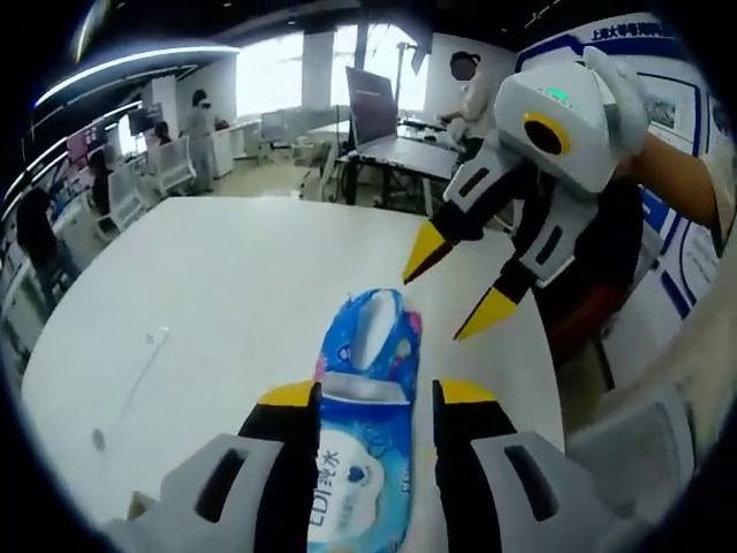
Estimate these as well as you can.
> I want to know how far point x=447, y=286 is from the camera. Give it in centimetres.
The camera is 38.3 cm from point x=447, y=286.
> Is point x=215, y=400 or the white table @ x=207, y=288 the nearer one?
Point x=215, y=400 is closer.
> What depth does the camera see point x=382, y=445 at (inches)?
The depth is 6.7 in.
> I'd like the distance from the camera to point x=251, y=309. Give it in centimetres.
The camera is 31.8 cm from point x=251, y=309.
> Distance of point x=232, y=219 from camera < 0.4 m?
no
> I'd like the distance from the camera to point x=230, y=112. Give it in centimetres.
About 349.9 cm from the camera.
